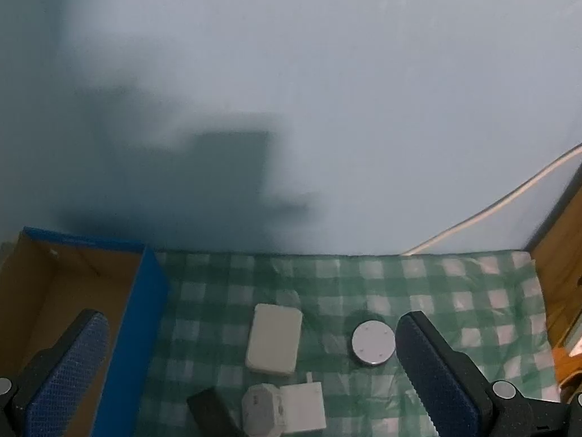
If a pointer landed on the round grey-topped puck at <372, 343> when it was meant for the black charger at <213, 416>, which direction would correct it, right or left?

left

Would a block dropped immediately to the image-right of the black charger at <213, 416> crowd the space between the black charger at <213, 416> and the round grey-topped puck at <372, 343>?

yes

